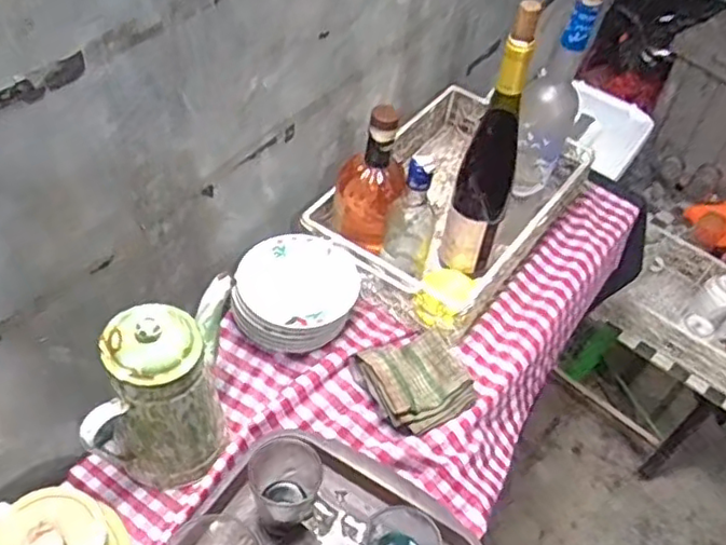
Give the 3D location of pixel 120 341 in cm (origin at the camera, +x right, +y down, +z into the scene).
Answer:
(-23.1, 6.6, 63.1)

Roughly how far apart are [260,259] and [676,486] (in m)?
1.32

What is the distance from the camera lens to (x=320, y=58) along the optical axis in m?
0.84

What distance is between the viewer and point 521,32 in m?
0.74

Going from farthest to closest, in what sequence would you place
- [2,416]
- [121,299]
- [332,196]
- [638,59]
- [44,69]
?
[638,59] → [332,196] → [121,299] → [2,416] → [44,69]

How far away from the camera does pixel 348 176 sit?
89.4 cm

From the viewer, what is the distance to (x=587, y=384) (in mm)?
1738

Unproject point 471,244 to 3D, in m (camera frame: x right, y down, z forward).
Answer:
(0.143, -0.033, 0.928)

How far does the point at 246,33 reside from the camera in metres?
0.70

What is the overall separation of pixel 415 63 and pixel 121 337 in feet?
2.09

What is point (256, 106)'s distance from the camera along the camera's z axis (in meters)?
0.77

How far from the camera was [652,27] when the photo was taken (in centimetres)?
177.4

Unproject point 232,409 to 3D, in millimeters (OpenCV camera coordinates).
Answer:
(-163, 171, 821)

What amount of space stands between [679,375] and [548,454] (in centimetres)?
39.9

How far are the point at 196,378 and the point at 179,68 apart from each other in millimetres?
289

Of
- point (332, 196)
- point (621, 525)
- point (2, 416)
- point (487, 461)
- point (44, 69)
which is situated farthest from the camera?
point (621, 525)

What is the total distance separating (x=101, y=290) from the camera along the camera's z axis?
68.1 centimetres

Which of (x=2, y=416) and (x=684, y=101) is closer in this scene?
(x=2, y=416)

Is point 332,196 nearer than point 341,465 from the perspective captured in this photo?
No

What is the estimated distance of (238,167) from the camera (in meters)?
0.80

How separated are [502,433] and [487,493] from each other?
10.1cm

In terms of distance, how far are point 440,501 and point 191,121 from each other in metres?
0.49
